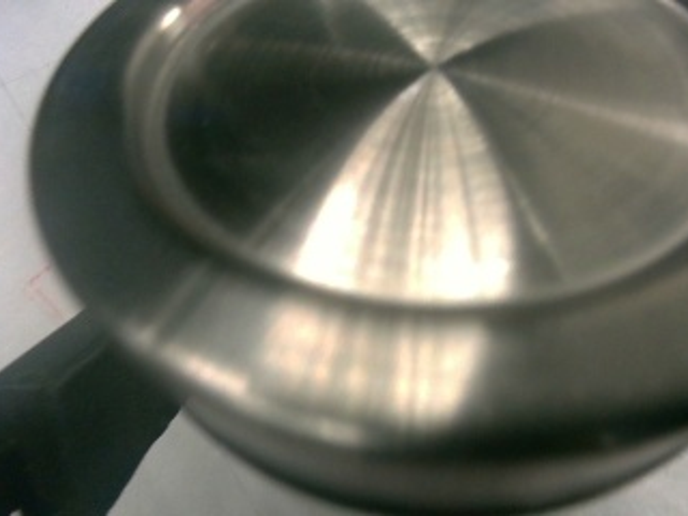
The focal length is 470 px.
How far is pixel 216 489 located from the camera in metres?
0.125

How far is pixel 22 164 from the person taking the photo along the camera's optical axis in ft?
0.643

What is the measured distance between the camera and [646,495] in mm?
111

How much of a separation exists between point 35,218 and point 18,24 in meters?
0.142

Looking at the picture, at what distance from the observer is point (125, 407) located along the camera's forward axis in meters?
0.070

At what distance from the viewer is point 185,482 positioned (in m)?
0.127

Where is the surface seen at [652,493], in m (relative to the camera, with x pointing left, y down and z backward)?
(-0.077, 0.059, -0.111)

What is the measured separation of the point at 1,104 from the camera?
0.716 feet

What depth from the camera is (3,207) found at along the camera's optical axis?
18.5 centimetres

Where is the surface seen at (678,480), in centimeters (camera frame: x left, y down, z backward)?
(-8.5, 5.7, -11.3)

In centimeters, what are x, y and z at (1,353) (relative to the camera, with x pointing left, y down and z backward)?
(10.7, 3.0, -15.3)

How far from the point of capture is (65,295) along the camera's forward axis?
15.7 centimetres

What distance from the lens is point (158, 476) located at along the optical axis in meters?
0.129
